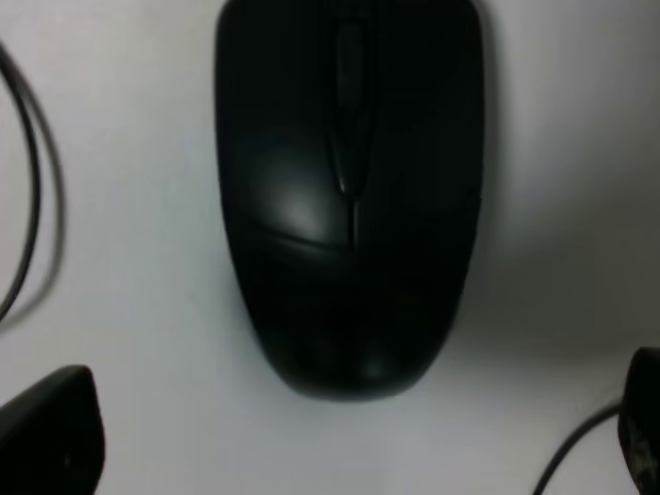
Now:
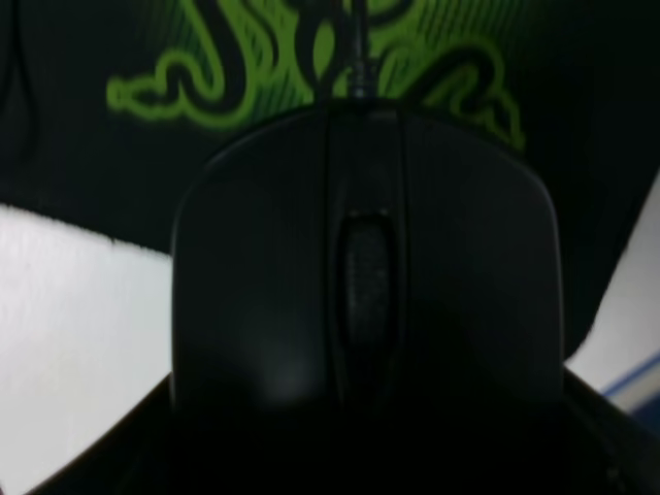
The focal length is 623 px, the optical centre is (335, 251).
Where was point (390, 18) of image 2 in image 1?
out of view
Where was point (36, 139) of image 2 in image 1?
out of view
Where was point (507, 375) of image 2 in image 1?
moved
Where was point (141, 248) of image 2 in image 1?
out of view
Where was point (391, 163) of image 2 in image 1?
moved
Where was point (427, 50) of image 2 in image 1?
out of view
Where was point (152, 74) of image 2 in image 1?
out of view
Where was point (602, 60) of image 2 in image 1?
out of view
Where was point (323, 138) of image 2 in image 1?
moved
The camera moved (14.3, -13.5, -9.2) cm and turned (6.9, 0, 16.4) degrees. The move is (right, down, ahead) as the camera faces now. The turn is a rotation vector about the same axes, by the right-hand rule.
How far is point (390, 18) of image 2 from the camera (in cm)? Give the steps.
Match in image 1: out of view, so can't triangulate
Depth by eye ≈ 22.6 cm
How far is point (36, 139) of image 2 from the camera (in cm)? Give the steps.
Match in image 1: out of view, so can't triangulate
Depth by eye ≈ 22.7 cm
